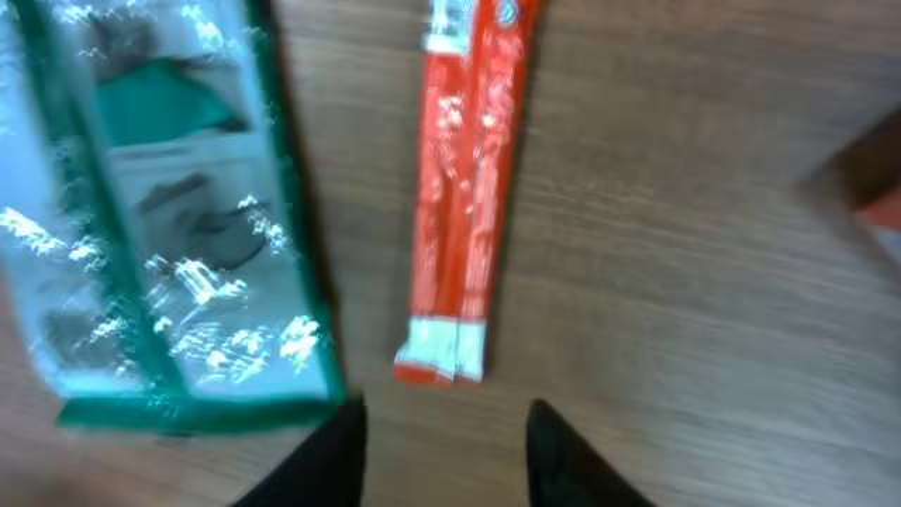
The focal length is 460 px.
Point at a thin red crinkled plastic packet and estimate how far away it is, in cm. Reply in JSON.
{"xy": [480, 34], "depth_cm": 12.5}
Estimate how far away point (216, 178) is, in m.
0.153
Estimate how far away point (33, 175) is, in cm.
16.3
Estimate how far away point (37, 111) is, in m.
0.154
